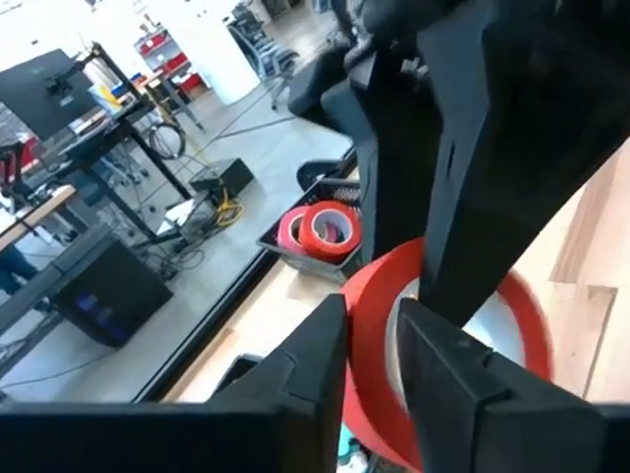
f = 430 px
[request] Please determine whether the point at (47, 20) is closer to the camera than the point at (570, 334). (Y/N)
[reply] N
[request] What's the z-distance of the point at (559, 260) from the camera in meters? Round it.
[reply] 0.3 m
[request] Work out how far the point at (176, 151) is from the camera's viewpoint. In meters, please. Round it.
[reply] 3.5 m
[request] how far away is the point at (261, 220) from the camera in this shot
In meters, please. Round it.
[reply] 3.0 m
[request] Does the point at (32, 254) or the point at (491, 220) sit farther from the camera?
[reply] the point at (32, 254)
